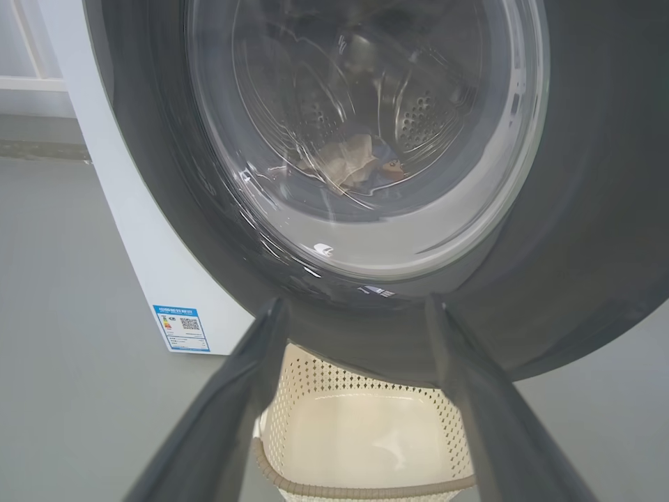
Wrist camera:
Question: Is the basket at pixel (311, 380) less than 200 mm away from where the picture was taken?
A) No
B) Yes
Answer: A) No

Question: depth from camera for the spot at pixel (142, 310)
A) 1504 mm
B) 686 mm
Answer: B) 686 mm

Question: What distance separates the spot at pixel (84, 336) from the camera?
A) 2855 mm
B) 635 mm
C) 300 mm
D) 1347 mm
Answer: B) 635 mm

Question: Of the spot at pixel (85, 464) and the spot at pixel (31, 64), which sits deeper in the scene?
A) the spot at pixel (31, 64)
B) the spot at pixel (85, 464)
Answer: A) the spot at pixel (31, 64)

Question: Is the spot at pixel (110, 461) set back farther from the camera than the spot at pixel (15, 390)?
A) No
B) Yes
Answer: A) No

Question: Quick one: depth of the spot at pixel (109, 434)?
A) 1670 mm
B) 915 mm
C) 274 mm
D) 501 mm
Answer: D) 501 mm

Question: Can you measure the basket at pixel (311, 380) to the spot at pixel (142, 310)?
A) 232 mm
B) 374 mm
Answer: B) 374 mm

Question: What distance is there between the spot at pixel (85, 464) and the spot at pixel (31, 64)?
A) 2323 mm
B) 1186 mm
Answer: B) 1186 mm

